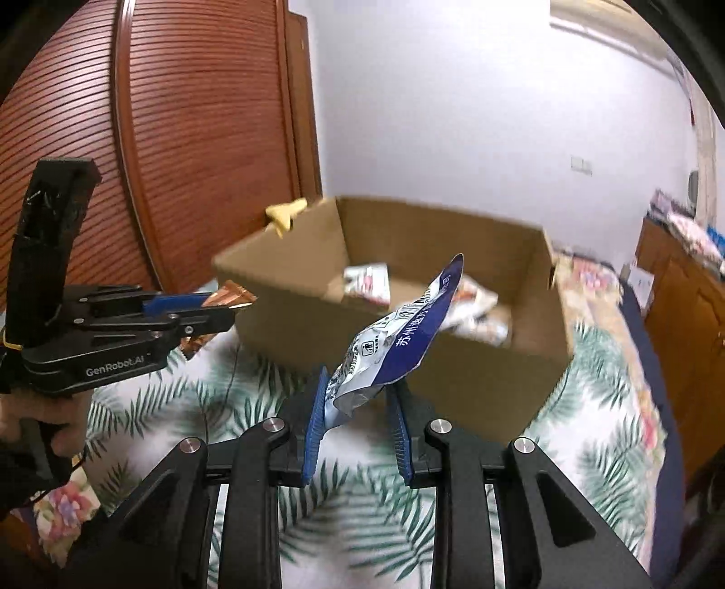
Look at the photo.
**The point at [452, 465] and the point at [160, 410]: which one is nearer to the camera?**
The point at [452, 465], by the look of it.

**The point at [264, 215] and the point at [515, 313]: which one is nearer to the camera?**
The point at [515, 313], by the look of it.

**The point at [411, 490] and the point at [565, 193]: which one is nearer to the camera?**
The point at [411, 490], by the look of it.

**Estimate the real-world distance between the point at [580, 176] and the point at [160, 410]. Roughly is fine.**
The distance is about 2190 mm.

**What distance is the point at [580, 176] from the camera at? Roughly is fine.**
Its depth is about 1251 mm.

